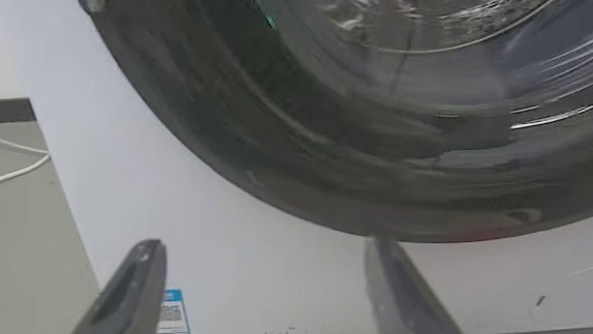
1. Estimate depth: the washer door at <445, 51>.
38.4 centimeters
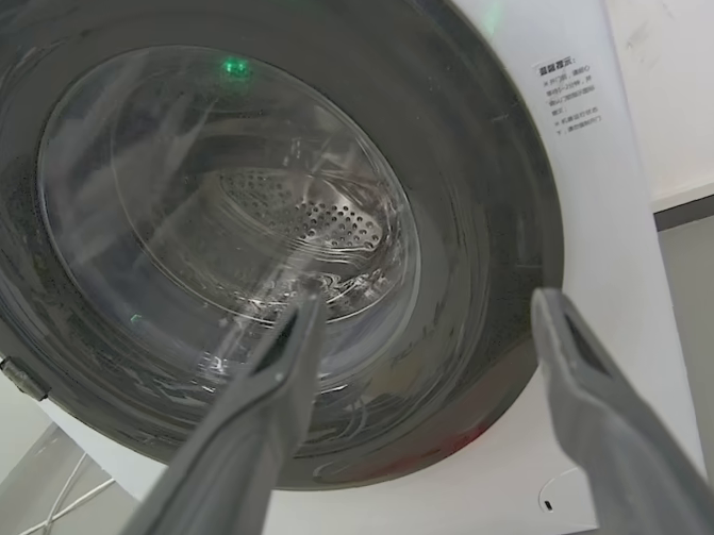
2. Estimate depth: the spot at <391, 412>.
44.8 centimeters
